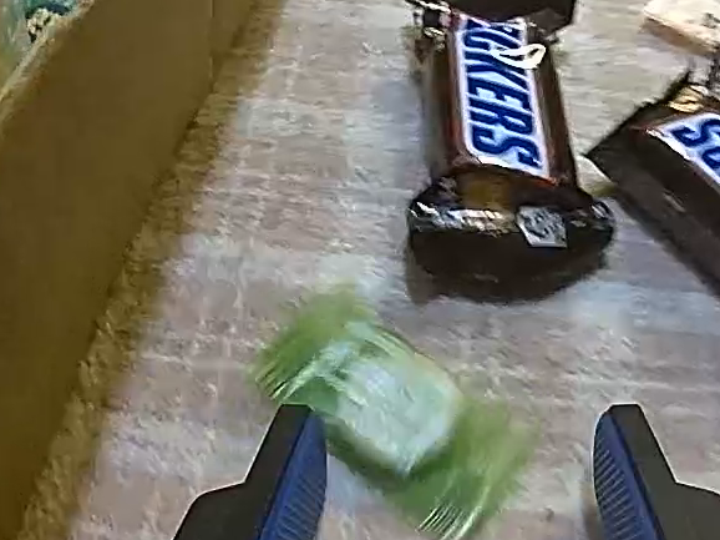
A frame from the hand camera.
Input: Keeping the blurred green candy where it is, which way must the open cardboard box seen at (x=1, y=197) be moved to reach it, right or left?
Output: Right.
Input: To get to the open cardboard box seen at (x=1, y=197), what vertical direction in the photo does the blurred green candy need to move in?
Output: Up.
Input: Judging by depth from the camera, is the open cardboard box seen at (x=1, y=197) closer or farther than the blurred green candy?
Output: Closer.
